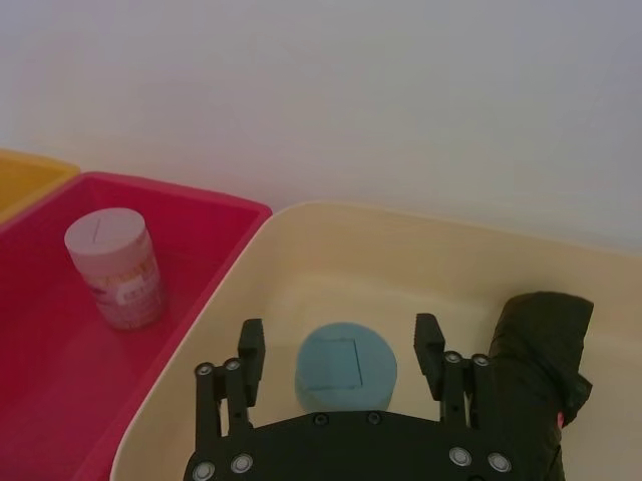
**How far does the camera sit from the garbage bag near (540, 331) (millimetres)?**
about 272 millimetres

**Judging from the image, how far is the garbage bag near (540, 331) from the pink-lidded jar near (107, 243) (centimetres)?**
about 29.5 centimetres

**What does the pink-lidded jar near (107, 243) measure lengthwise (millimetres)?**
about 90 millimetres

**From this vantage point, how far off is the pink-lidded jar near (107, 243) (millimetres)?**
about 250 millimetres

